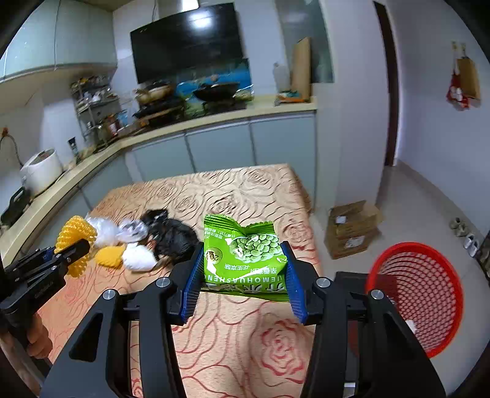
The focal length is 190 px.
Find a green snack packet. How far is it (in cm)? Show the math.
Location: (245, 261)
Opposite edges: (204, 252), (286, 262)
Size in the image = sqrt((286 - 204)**2 + (262 - 252)**2) = 83 px
Real size ~ 4.6 cm
Distance from the camera = focal length * real size / size in the image = 190 * 4.6 / 83 = 10.5 cm
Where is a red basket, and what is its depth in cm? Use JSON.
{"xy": [395, 274], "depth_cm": 24.7}
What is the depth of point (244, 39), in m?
1.060
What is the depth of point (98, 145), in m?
0.992
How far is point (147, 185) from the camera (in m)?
0.559
